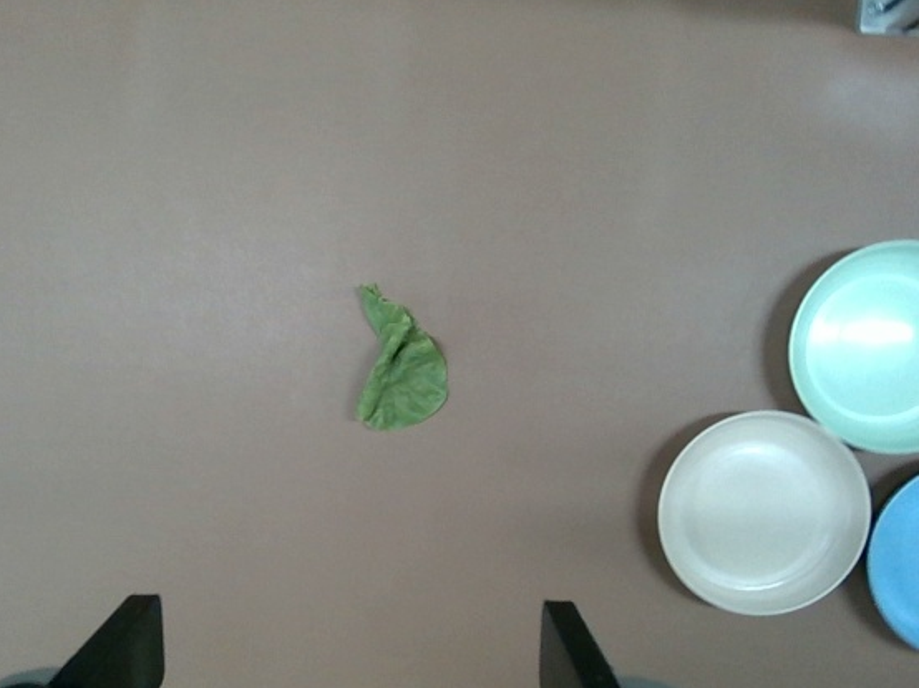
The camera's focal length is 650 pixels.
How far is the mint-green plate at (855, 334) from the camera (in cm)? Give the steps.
Physical span: about 18.3 cm
Edges: (853, 252), (853, 445)
Span in the image = 445 - 252 = 193 px
Distance = focal length * physical span / span in the image = 650 * 18.3 / 193 = 61.6 cm
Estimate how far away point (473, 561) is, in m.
0.65
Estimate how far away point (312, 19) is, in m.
0.64
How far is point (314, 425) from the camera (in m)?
0.66
